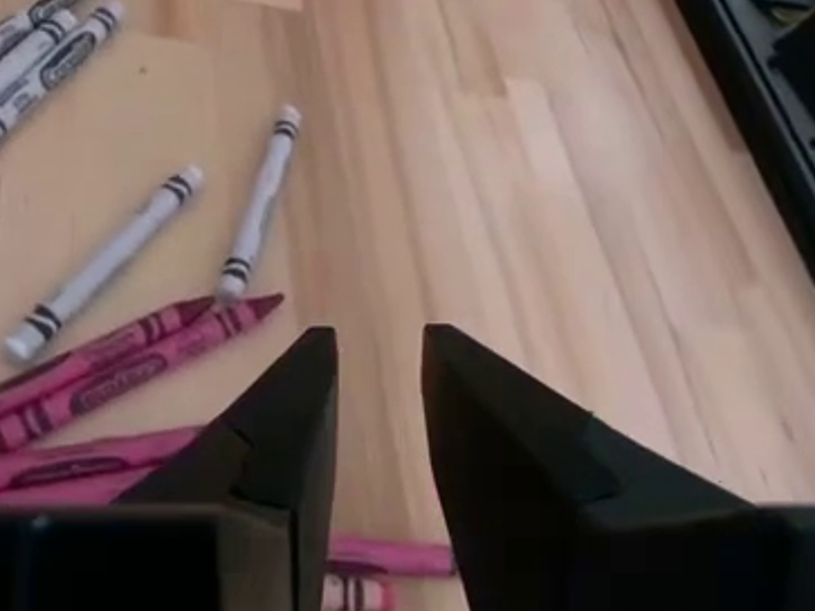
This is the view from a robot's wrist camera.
Laterally, the crayon at (x=50, y=412) lies away from the gripper tips by 3.1 inches left.
Along the gripper's pointing direction, the crayon at (x=50, y=412) lies ahead of the fingertips by 2.4 inches.
